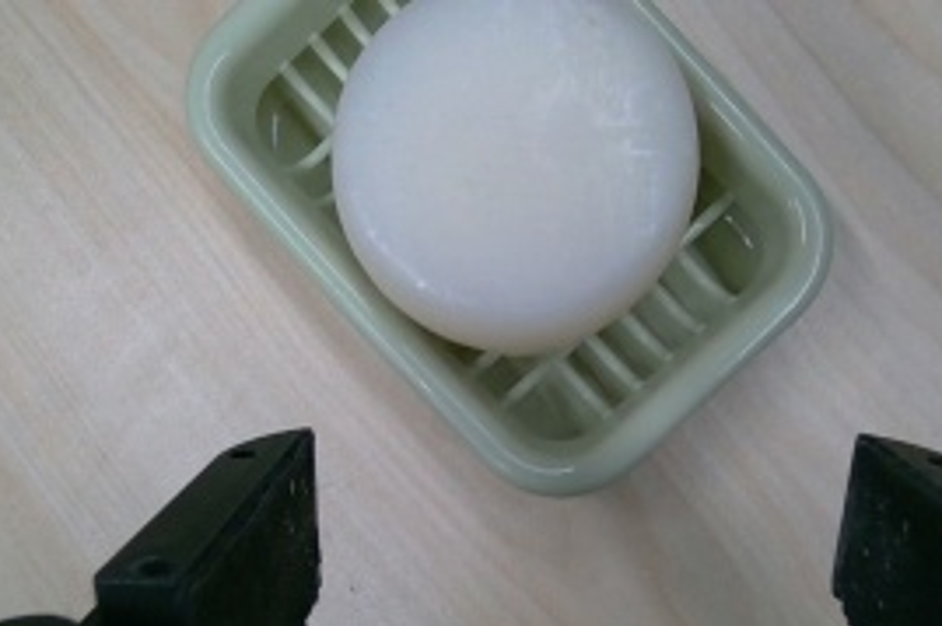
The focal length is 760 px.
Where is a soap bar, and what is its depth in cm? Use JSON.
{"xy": [516, 145], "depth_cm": 12.8}
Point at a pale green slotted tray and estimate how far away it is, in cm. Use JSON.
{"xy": [562, 414], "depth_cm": 17.4}
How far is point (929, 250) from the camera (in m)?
0.176
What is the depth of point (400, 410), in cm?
18.4
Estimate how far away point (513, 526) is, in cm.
18.4
